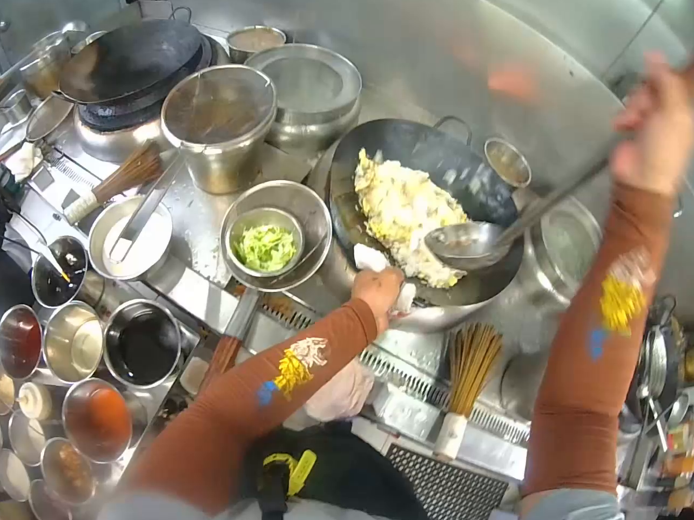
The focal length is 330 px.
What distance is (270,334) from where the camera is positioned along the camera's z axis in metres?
0.617

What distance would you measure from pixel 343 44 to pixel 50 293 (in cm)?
117.3

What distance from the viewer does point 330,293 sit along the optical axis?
0.756 m

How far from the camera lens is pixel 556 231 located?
0.840m

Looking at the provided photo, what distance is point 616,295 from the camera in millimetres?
211

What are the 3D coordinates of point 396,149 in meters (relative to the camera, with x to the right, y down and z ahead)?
(0.112, -0.252, 0.716)

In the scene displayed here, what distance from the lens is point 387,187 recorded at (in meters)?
0.672

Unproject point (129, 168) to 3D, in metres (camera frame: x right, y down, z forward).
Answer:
(-0.523, -0.230, 0.654)

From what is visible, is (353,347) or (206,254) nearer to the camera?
(353,347)

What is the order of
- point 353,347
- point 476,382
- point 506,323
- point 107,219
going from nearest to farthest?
point 353,347 → point 107,219 → point 476,382 → point 506,323

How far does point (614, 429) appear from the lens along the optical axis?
0.212 metres

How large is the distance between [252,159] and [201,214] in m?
0.184

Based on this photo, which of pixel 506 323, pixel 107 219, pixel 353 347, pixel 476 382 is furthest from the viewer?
pixel 506 323

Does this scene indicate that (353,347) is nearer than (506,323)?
Yes

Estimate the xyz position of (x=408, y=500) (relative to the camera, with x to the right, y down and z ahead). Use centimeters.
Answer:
(8.5, 31.1, 34.1)

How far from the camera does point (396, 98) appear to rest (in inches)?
40.47

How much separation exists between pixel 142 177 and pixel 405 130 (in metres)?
0.636

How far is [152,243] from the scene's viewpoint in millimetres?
569

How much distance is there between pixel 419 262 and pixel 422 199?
13.4cm

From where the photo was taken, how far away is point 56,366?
0.444m

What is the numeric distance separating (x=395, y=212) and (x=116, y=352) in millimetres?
613

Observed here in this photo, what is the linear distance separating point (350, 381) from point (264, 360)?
0.304m
